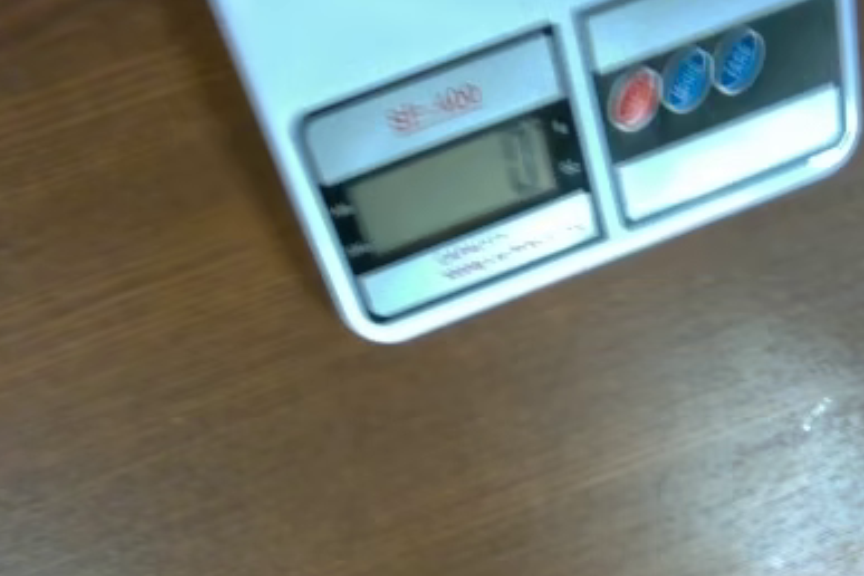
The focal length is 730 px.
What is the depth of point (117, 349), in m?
0.199
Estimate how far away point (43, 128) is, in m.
0.183
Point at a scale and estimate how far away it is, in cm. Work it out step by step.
Position in the image: (519, 130)
Edge pixels: (277, 165), (840, 165)
Apparent size = 840 − 277 = 563 px
True size ≈ 15.4 cm
Distance from the camera = focal length × true size ÷ apparent size = 730 × 15.4 ÷ 563 = 20.0 cm
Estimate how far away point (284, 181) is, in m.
0.195
